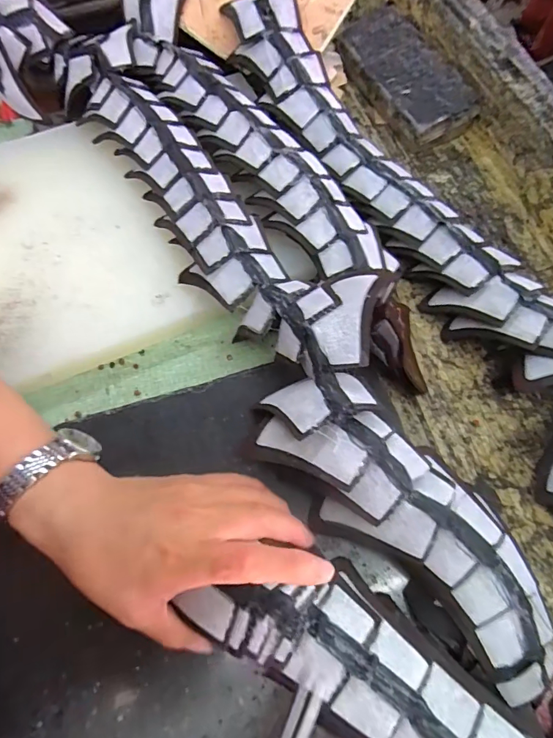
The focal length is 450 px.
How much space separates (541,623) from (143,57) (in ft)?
1.85

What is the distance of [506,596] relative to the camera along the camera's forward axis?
0.25 meters

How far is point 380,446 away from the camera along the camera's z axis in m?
0.26

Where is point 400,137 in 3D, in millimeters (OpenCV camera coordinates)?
(131, -244, 475)

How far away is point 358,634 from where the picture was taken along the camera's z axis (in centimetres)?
23.4

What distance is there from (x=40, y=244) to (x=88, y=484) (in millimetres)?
238

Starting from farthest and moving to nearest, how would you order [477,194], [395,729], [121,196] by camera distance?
1. [477,194]
2. [121,196]
3. [395,729]

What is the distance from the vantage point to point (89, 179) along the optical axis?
1.353 feet

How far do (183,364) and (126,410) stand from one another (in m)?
0.07

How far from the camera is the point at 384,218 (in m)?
0.40

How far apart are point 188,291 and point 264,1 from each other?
30.9 centimetres

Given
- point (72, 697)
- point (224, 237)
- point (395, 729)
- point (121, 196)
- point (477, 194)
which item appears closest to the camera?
point (395, 729)

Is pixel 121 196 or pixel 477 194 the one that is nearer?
pixel 121 196

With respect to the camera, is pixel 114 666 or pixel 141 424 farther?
pixel 141 424

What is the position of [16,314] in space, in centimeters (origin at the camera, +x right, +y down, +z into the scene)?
(-20.7, -4.3, 35.4)

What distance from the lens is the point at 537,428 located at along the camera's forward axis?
357 mm

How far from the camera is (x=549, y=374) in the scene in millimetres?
322

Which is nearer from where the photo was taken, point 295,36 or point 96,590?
point 96,590

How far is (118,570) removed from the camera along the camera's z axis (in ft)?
0.72

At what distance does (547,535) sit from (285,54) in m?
0.47

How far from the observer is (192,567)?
21.5cm

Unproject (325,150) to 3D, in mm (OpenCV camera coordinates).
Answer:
(46, -206, 423)

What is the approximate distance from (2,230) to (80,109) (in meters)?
0.15
